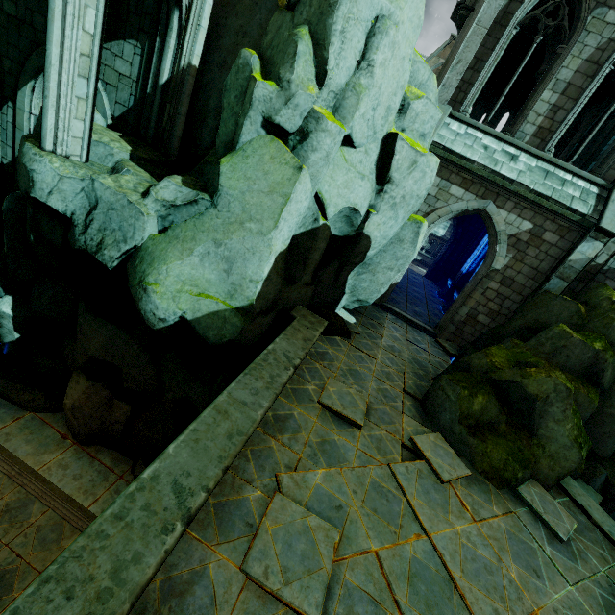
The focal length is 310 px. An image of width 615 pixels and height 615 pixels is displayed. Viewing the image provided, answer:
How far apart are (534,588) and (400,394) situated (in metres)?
4.15

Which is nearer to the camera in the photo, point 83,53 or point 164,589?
point 164,589

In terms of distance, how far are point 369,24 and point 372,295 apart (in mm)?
6952

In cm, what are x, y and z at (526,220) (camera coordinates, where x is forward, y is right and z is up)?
(1098, 780, 310)

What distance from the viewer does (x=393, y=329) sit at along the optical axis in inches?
474

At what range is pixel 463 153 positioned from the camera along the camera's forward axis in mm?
10750

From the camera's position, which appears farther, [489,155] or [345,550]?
[489,155]

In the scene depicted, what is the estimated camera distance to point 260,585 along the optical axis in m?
3.50

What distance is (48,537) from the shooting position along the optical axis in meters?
8.78

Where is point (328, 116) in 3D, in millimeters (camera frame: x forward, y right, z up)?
(6227, 418, 3862)

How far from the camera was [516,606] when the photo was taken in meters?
4.51

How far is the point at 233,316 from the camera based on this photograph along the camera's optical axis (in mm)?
6570

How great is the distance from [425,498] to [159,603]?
14.3 feet

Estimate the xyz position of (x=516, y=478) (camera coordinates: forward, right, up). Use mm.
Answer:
(6789, 4614, -3766)

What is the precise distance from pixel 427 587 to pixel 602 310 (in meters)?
10.1

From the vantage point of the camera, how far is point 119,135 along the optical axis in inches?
349

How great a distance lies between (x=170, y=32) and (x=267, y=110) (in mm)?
4640

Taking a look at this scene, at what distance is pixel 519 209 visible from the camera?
10945 millimetres

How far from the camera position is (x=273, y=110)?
6219 millimetres

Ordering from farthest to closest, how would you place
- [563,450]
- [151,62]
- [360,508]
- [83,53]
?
[151,62], [563,450], [83,53], [360,508]

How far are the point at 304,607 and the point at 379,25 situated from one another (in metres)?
9.49

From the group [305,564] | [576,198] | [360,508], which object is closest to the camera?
[305,564]

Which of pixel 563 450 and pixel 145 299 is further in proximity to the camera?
pixel 563 450
